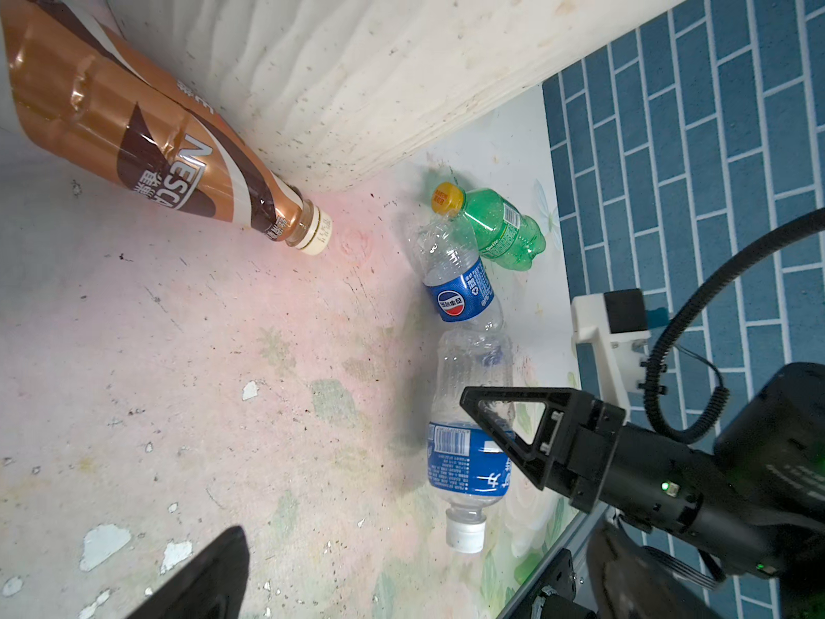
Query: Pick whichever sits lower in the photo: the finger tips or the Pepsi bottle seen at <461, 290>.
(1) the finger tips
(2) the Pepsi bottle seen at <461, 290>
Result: 1
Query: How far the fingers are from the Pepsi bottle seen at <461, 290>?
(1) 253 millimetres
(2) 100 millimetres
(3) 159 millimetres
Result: 1
